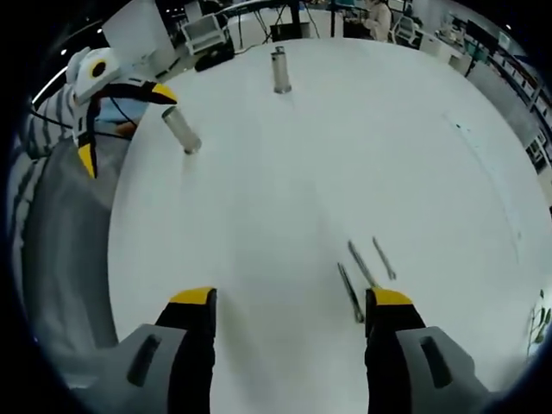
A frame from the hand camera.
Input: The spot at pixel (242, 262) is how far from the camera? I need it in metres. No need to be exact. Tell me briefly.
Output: Estimated at 0.14 meters.
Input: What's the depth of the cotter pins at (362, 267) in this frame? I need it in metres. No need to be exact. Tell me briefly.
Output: About 0.13 meters.
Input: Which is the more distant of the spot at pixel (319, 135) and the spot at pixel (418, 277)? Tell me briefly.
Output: The spot at pixel (319, 135) is further away.
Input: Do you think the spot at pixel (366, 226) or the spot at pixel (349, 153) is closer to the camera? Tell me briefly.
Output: That's the spot at pixel (366, 226).
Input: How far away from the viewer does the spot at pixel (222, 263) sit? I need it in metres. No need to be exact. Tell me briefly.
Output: Close to 0.14 meters.
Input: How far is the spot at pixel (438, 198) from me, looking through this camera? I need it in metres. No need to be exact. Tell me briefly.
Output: It's about 0.14 meters away.
